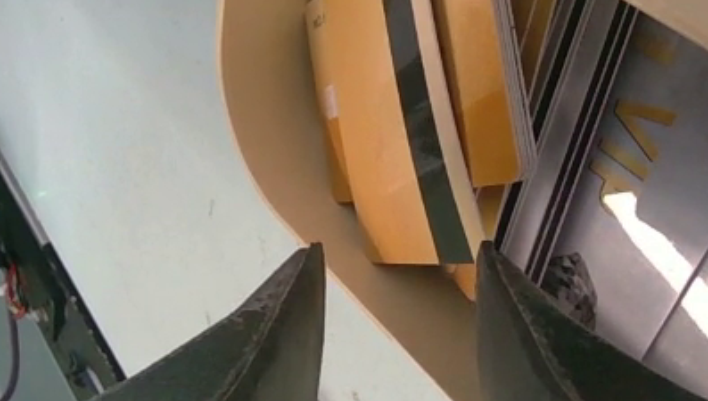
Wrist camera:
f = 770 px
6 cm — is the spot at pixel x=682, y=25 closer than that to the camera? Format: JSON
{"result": false}

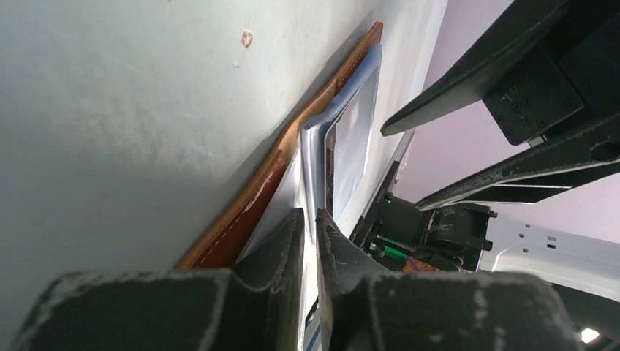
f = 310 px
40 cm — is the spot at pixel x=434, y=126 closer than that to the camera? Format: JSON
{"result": false}

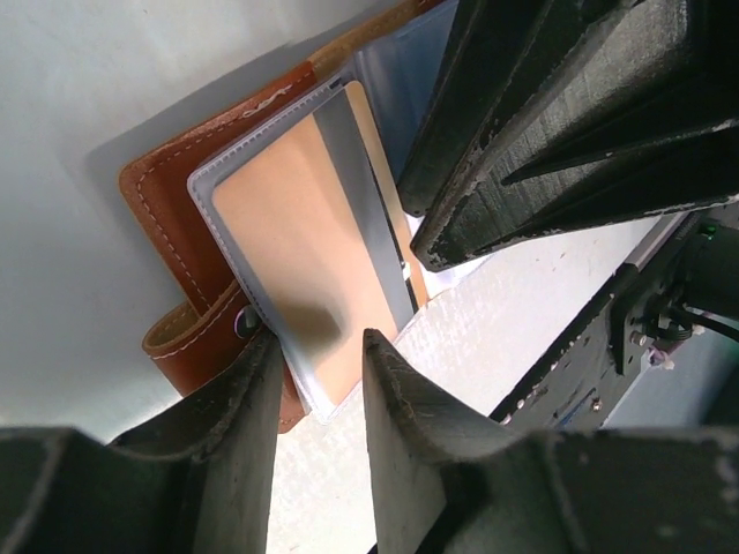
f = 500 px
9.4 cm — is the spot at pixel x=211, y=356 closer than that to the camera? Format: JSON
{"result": false}

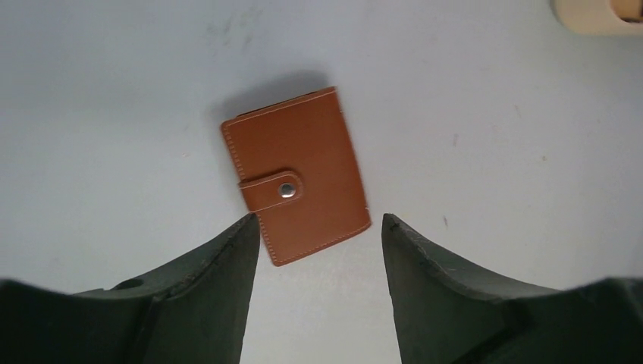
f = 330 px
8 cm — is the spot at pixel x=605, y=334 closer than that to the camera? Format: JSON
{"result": true}

